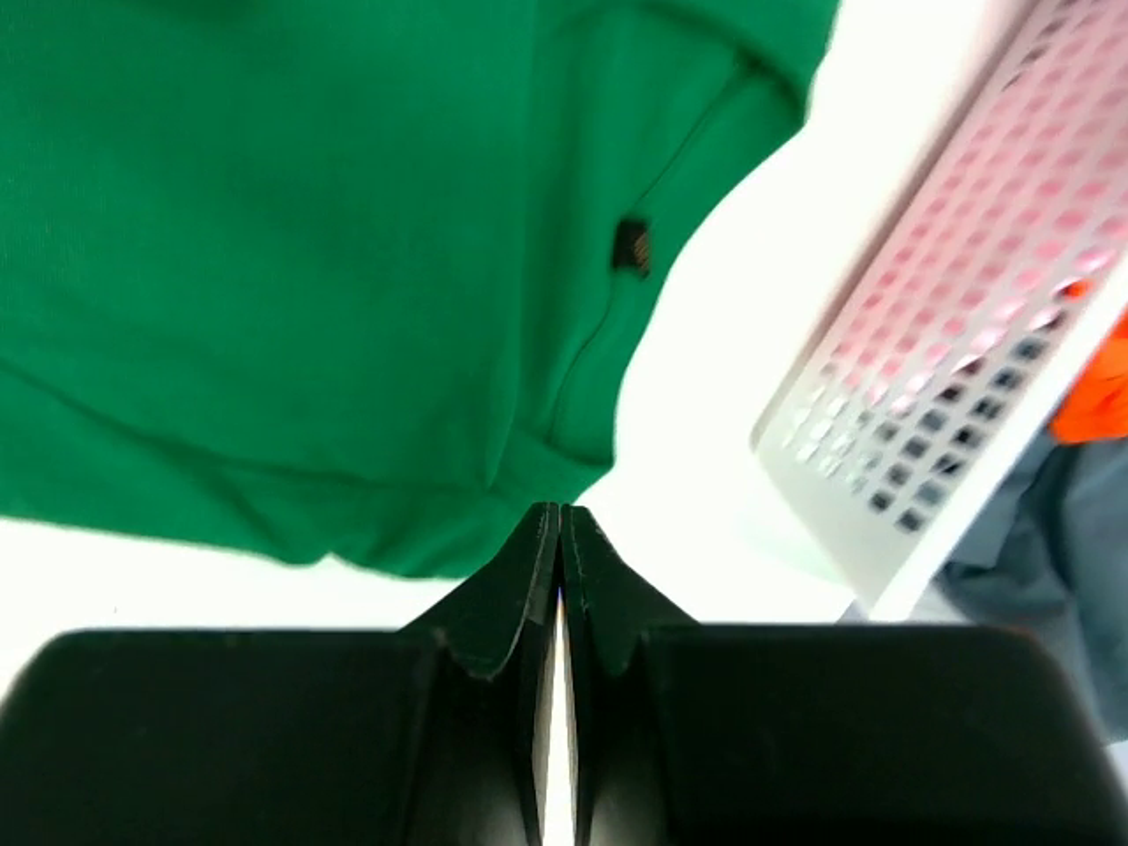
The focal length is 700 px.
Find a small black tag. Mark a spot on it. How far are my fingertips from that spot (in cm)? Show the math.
Where the fingertips would meet: at (558, 517), depth ≈ 14.9 cm
Small black tag: at (631, 237), depth ≈ 21.5 cm
Forward = object depth - fingertip depth = 21.5 - 14.9 = 6.6 cm
Right of the fingertips ≈ 2.3 cm
Down from the fingertips ≈ -7.7 cm
Total distance = sqrt(forward^2 + right^2 + down^2) = sqrt(6.6^2 + 2.3^2 + (-7.7)^2) = 10.4 cm
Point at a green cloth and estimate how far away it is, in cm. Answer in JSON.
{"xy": [319, 316], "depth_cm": 18.2}
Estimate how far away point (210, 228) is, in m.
0.161
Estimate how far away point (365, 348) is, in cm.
19.1
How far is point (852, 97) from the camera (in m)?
0.245
